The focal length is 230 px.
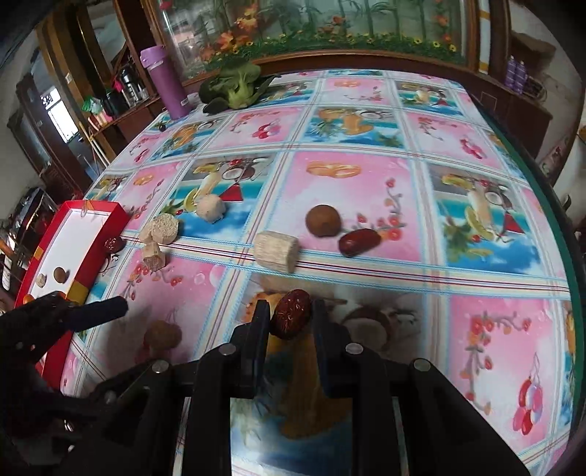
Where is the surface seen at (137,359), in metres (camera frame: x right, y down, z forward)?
(-0.123, 0.090, 0.134)

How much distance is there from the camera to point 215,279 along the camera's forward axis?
0.165 m

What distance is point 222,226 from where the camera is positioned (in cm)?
19.5

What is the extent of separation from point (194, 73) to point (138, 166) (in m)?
1.220

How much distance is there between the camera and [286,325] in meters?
0.114

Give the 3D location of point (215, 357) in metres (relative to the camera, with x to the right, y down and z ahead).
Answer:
(-0.028, 0.040, 0.073)

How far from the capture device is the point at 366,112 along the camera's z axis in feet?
0.921

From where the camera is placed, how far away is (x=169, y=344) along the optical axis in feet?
0.450

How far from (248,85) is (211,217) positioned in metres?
0.319

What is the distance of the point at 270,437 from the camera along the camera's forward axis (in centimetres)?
9.5

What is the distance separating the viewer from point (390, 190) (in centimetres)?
18.5

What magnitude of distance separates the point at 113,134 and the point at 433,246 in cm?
239.5

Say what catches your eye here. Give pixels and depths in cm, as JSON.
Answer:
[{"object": "red tray", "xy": [106, 227], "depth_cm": 20.4}, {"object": "smooth date", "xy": [360, 242], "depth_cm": 14.8}, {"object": "wrinkled dark-red date", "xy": [291, 318], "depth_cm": 11.6}, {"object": "brown fruit", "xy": [323, 220], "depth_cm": 15.6}, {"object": "pale cylinder", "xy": [277, 252], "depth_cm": 14.2}]

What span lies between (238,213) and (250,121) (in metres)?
0.210

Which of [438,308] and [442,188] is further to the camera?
[442,188]

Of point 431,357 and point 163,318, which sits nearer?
point 431,357

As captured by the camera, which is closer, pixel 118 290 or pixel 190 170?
pixel 118 290

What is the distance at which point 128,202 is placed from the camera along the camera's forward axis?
0.268 metres
